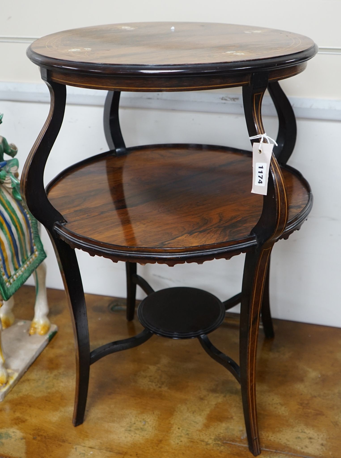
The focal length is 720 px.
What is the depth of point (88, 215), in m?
1.328
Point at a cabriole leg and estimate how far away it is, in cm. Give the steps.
Pixel: (61, 249)
Opposite edges: (42, 68), (80, 423)
Apparent size = √((80 − 42)² + (423 − 68)²) = 357 px
Real size ≈ 65.0 cm
Depth = focal length × real size ÷ apparent size = 720 × 65.0 ÷ 357 = 131.1 cm
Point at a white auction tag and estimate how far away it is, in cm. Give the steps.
Pixel: (261, 167)
Opposite edges: (259, 194), (262, 143)
Apparent size = √((262 − 259)² + (194 − 143)²) = 51 px
Real size ≈ 8.4 cm
Depth = focal length × real size ÷ apparent size = 720 × 8.4 ÷ 51 = 118.6 cm
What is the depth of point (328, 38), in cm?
153.7
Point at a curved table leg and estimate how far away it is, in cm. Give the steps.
Pixel: (258, 259)
Opposite edges: (250, 449), (267, 75)
Apparent size = √((267 − 250)² + (449 − 75)²) = 374 px
Real size ≈ 67.4 cm
Depth = focal length × real size ÷ apparent size = 720 × 67.4 ÷ 374 = 129.8 cm
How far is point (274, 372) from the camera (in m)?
1.673
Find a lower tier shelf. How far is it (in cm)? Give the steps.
Pixel: (166, 203)
Opposite edges: (54, 206), (310, 199)
Apparent size = √((310 − 54)² + (206 − 199)²) = 256 px
Real size ≈ 49.0 cm
Depth = focal length × real size ÷ apparent size = 720 × 49.0 ÷ 256 = 137.8 cm
